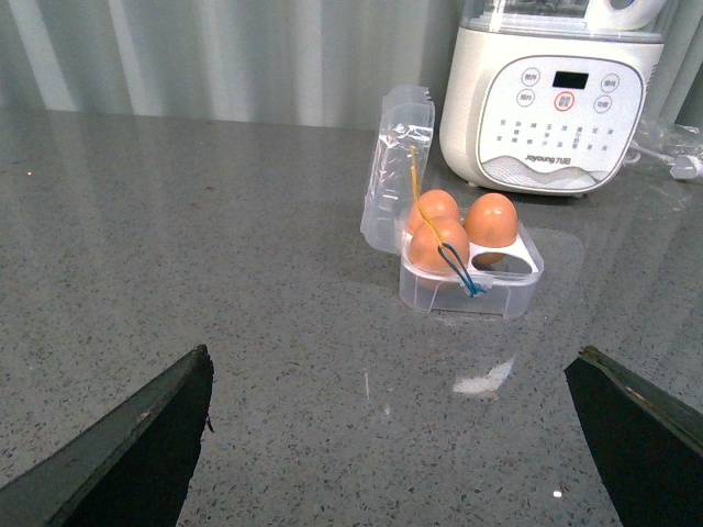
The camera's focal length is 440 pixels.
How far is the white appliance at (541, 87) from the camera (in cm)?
43.5
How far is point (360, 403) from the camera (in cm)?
24.1
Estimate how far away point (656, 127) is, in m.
0.631
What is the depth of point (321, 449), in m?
0.216
